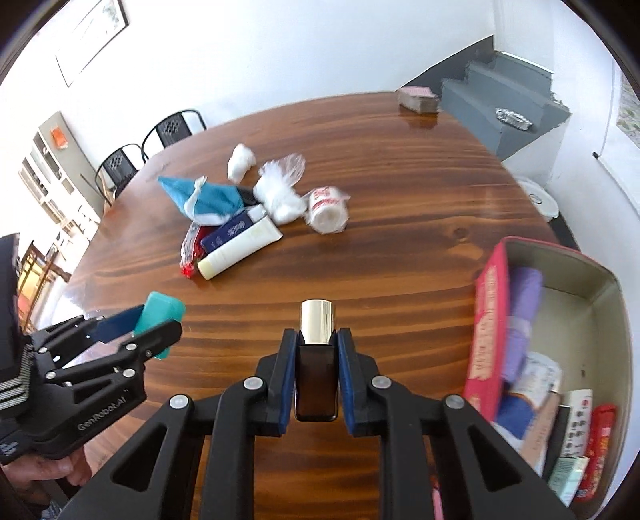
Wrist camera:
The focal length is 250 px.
which of pixel column 374, row 395 and pixel column 489, row 353 does the camera see from farther away
pixel column 489, row 353
Which is nearer to us in this shot, pixel column 239, row 79 or pixel column 521, row 201?
pixel column 521, row 201
Kindly provide the distance between pixel column 268, row 207 and pixel column 239, row 79. Use centimeters.
187.2
Quick one: pixel column 268, row 207 or pixel column 422, row 383, which is farther out from the camera?
pixel column 268, row 207
Quick one: depth of pixel column 176, row 202? Use centimeters.
28.5
Quick check: how far is pixel column 176, row 202 from pixel column 374, row 395? Use centimeters.
32.7
How far is pixel column 489, row 353 away from pixel column 422, row 383? Use centimeters.
5.9
